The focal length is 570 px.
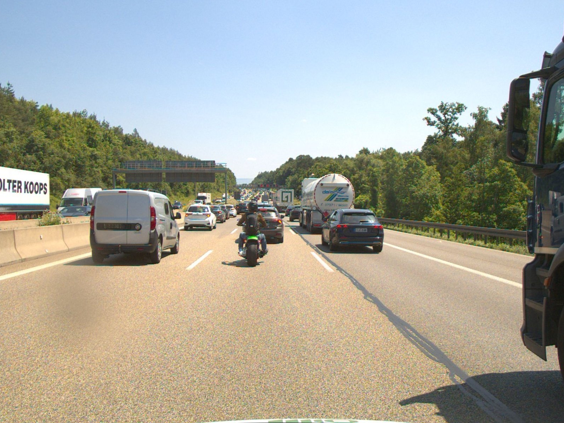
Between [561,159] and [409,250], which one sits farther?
[409,250]

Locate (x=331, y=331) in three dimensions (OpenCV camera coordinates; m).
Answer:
(0.60, 1.41, 7.01)

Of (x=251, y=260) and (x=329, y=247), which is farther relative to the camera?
(x=329, y=247)

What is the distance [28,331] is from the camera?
6.88m

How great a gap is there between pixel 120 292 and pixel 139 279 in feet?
5.70

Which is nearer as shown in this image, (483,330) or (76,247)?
(483,330)

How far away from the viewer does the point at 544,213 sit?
5.19 meters

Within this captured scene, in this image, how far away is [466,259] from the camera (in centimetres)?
1757

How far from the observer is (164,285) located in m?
10.9

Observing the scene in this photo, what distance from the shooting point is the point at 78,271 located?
13.1m

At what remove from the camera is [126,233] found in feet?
46.8

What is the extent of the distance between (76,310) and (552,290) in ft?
20.7

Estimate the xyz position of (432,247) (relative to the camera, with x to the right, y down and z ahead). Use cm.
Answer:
(606, 137, 2289)

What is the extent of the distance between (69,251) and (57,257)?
1940 mm

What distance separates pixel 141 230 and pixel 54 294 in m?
4.57

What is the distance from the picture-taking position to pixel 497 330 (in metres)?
7.19

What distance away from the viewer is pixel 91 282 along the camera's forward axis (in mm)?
11286

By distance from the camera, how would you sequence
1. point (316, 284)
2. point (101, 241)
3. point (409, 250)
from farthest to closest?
point (409, 250) → point (101, 241) → point (316, 284)

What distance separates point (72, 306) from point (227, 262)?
287 inches

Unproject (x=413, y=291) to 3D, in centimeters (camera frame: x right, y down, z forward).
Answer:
(245, 142, 1061)

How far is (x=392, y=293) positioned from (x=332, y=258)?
276 inches

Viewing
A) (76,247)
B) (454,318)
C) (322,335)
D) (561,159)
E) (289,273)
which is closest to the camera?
(561,159)

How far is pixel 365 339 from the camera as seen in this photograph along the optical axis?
6740 millimetres
